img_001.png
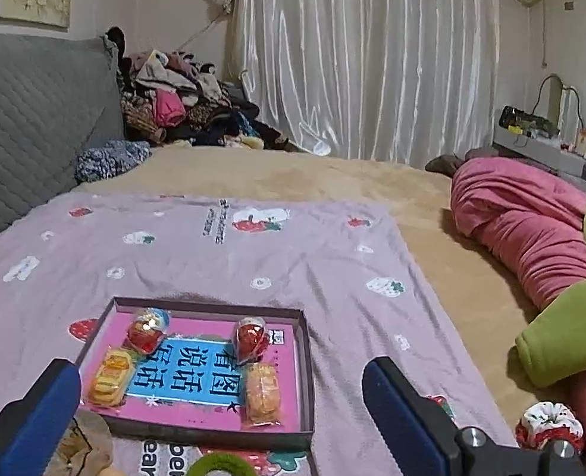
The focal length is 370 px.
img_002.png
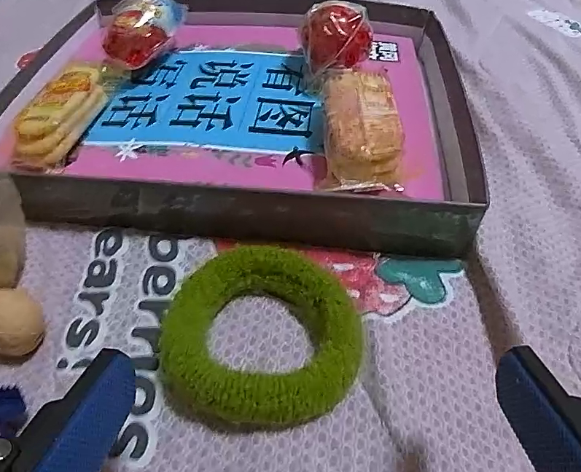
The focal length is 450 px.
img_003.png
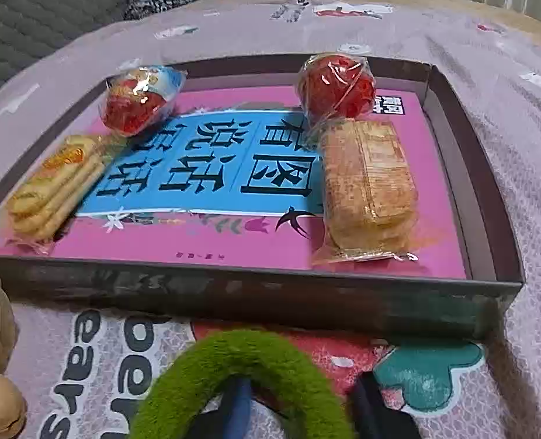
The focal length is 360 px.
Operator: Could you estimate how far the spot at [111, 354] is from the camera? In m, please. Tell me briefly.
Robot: About 0.14 metres.
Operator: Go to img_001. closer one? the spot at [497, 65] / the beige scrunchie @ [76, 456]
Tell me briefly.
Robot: The beige scrunchie @ [76, 456] is the nearer one.
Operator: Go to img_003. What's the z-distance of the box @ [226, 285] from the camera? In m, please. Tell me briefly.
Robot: 0.13 metres.
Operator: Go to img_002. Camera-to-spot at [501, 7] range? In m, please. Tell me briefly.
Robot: Estimated at 0.40 metres.
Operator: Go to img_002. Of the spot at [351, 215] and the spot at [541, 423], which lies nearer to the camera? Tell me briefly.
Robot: The spot at [541, 423] is nearer the lens.
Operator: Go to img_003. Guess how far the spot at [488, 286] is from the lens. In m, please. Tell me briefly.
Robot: I'd estimate 0.10 metres.
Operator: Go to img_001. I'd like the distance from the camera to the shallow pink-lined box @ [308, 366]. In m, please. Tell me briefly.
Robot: Close to 0.47 metres.
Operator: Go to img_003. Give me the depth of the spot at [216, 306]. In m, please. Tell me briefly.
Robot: Close to 0.14 metres.
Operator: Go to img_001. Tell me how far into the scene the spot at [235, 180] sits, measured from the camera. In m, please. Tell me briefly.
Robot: About 1.25 metres.
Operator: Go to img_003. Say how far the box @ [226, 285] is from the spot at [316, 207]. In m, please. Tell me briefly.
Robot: The distance is about 0.07 metres.
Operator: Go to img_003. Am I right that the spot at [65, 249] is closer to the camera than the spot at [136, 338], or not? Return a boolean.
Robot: False
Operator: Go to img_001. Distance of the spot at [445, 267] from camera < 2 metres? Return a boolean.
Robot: True
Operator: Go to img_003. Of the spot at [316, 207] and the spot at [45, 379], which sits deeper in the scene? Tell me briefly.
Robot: My answer is the spot at [316, 207].
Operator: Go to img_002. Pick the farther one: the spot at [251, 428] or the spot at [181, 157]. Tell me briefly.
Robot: The farther one is the spot at [181, 157].
